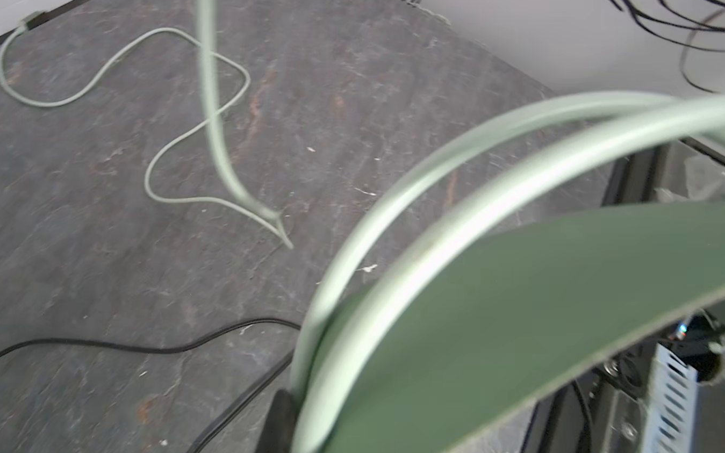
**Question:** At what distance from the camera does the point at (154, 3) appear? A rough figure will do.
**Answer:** ~459mm

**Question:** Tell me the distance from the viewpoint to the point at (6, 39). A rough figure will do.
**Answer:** ~387mm

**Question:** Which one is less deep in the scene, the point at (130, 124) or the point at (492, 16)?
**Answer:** The point at (130, 124)

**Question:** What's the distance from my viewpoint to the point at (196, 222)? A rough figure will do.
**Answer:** ~350mm

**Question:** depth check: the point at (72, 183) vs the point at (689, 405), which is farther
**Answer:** The point at (689, 405)

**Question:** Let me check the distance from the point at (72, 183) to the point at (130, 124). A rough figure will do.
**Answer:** ~89mm

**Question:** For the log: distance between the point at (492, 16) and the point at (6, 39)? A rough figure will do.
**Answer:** ~717mm

